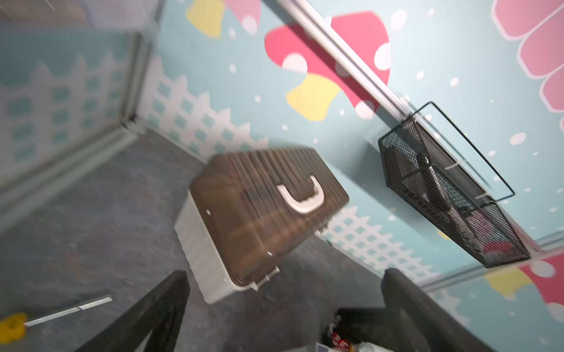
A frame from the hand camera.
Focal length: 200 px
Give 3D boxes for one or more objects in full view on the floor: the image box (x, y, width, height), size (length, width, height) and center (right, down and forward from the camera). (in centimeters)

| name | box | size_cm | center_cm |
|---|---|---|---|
| brown and white toolbox | [175, 148, 174, 156] | [28.3, 17.7, 22.0] | [-3.6, 8.7, 42.7] |

